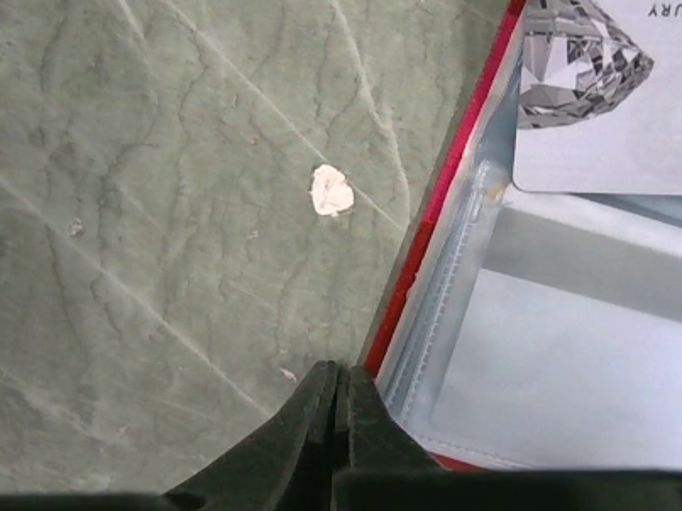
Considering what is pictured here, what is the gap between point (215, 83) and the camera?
135 mm

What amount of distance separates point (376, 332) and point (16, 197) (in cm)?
8.1

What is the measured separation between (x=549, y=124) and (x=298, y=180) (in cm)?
5.1

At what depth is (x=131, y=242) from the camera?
0.473 feet

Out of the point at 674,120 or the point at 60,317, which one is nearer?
the point at 674,120

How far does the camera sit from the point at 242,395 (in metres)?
0.15

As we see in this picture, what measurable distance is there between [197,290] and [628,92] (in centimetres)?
9.7

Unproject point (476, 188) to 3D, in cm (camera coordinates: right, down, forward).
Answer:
(2.6, -1.3, 13.0)

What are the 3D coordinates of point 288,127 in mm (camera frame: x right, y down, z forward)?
(-11, -26, 137)

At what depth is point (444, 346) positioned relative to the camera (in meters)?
0.14

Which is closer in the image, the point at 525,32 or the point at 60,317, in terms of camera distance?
the point at 525,32

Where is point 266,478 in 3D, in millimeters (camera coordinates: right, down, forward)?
(-9, 28, 83)

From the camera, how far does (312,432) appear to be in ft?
0.33

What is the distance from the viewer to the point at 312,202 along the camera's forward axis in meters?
0.14

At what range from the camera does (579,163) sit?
0.420ft

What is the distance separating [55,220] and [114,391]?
0.04 metres

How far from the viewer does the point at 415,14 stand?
0.13 m

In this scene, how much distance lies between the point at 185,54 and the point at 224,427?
83 millimetres

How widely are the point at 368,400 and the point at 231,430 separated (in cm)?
5.3

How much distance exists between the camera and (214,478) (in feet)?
0.28
